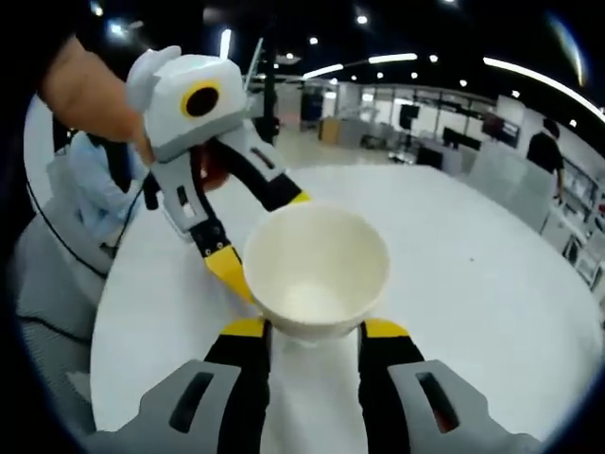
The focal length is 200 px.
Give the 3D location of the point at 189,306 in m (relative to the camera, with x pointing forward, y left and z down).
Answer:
(0.184, 0.140, 0.088)

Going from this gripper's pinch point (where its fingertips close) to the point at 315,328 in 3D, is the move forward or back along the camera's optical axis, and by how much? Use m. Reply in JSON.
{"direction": "back", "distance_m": 0.051}

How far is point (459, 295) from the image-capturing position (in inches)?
8.44

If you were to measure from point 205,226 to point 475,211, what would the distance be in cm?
68.3

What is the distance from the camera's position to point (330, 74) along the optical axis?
15.286 feet

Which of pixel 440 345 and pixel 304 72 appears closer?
pixel 440 345

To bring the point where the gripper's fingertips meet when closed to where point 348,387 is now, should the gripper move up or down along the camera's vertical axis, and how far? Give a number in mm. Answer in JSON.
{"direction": "down", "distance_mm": 80}

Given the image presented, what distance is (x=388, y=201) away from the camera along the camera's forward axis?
1.471ft

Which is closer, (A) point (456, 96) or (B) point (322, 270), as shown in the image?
(B) point (322, 270)

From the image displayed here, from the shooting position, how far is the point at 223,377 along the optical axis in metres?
0.050

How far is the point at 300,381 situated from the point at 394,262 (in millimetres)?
207

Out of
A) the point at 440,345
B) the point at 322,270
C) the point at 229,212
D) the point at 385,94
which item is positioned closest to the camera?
the point at 322,270

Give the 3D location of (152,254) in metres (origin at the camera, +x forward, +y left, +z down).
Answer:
(0.244, 0.256, 0.040)

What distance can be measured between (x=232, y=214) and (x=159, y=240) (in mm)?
150

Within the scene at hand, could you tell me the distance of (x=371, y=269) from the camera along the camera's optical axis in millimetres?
106

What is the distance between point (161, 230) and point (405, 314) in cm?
41.5

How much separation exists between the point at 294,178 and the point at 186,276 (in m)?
0.389

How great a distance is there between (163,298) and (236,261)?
0.158 meters

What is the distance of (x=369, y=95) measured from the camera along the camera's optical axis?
4.787 metres

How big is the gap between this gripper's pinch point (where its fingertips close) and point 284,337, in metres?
0.076

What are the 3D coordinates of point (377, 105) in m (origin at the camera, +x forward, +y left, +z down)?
(4.875, -1.921, -3.675)

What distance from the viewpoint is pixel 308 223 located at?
12.4cm

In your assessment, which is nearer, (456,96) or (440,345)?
(440,345)

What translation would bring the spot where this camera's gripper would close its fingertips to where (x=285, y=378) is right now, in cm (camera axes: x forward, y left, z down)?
(0.9, 3.5, 7.3)

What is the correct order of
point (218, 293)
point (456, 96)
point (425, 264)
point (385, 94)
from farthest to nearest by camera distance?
point (385, 94) > point (456, 96) > point (425, 264) > point (218, 293)

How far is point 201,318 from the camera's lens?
0.176 m

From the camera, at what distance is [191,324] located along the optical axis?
0.544ft
